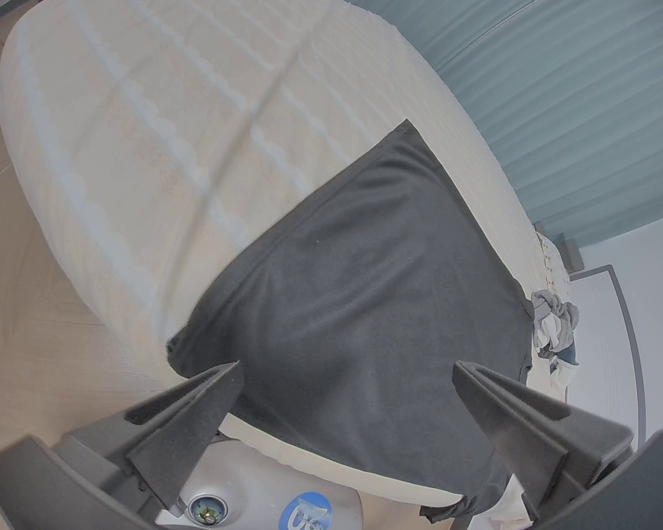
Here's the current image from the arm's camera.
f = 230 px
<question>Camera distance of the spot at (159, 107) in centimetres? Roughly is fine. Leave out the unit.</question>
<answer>13</answer>
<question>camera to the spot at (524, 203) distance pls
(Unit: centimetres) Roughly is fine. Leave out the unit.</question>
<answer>135</answer>
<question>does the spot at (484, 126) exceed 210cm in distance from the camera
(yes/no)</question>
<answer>no</answer>
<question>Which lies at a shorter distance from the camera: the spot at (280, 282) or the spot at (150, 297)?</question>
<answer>spot at (150, 297)</answer>
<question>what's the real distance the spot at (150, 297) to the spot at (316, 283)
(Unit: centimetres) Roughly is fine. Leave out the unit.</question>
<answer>11</answer>
